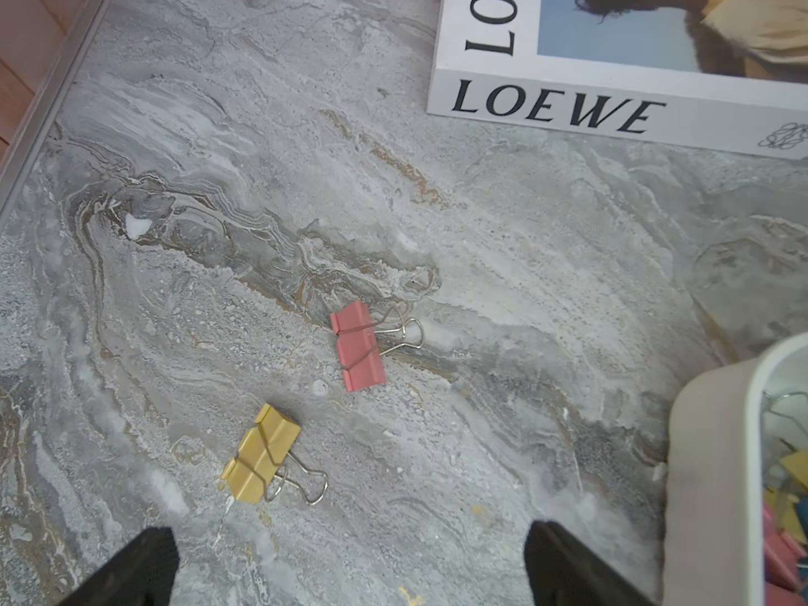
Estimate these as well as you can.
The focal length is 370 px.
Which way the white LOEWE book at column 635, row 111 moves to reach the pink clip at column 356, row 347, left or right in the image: left.
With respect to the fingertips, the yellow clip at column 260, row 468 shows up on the left side of the frame.
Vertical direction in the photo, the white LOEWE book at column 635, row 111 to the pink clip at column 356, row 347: down.
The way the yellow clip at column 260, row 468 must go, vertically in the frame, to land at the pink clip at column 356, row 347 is up.
